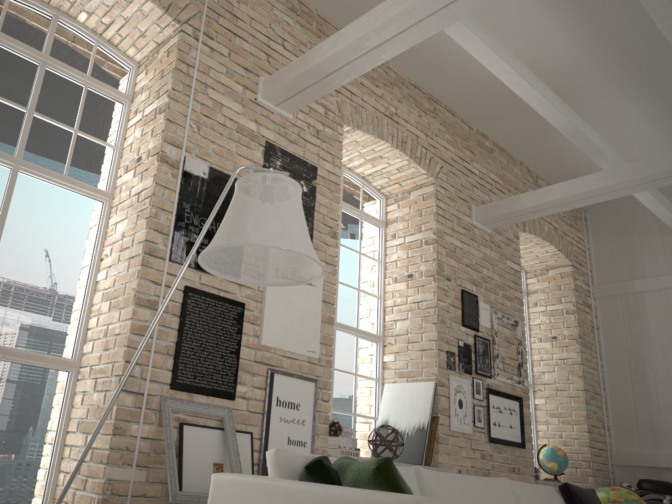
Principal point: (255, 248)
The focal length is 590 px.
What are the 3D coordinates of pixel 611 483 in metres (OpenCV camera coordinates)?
(4.50, 2.97, 7.38)

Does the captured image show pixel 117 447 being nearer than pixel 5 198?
Yes

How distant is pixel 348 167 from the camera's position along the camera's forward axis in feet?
20.7

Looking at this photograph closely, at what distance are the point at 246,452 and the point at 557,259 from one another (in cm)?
608

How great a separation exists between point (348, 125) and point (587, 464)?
528cm

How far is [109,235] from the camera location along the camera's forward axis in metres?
4.26

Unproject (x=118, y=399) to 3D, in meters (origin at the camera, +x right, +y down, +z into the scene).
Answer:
(-0.80, 0.88, 3.43)

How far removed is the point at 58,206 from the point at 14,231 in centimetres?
37

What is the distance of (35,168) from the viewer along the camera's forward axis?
4.08 metres

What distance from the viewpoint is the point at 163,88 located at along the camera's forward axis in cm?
428

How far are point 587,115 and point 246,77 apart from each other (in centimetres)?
431

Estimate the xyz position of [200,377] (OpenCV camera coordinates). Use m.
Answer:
(-0.36, 0.83, 3.80)

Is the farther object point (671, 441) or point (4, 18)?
point (671, 441)

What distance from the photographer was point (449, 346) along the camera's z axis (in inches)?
226

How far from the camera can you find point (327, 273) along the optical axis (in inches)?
190

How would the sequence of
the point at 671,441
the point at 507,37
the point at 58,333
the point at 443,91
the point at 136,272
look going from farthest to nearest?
the point at 671,441 → the point at 443,91 → the point at 507,37 → the point at 58,333 → the point at 136,272

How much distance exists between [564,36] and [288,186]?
15.7 feet

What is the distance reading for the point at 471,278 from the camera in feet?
20.6

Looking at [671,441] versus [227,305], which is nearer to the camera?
[227,305]

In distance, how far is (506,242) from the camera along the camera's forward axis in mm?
6958

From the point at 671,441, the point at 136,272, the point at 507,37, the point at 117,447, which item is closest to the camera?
the point at 117,447

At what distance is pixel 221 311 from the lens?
13.2 feet

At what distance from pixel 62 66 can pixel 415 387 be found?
4195mm
